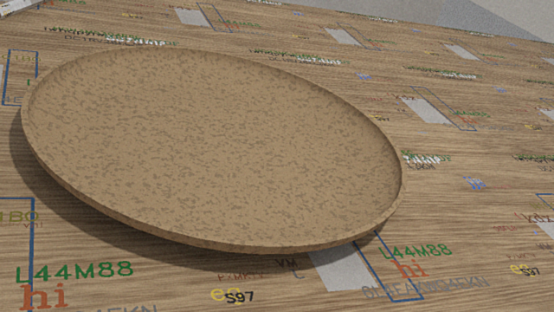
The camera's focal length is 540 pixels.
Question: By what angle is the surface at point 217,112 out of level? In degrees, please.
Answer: 0 degrees

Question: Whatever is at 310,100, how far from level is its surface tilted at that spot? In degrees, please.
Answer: 24 degrees

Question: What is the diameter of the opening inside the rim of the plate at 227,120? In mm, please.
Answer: 241 mm

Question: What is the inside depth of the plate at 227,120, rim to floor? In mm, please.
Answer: 18 mm

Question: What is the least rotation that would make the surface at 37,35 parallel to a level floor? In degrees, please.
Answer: 0 degrees

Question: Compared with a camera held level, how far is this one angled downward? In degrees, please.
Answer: 29 degrees

